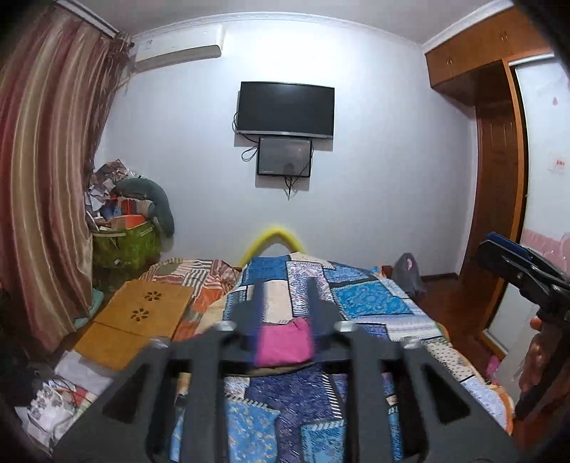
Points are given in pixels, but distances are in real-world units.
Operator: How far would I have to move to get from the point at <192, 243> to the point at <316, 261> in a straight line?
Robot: 1.18 m.
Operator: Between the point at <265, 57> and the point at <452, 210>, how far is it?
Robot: 2.37 m.
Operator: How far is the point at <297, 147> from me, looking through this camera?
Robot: 1.55 m.
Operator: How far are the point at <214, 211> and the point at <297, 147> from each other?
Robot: 0.83 m.
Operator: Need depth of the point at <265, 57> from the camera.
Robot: 1.42 m.
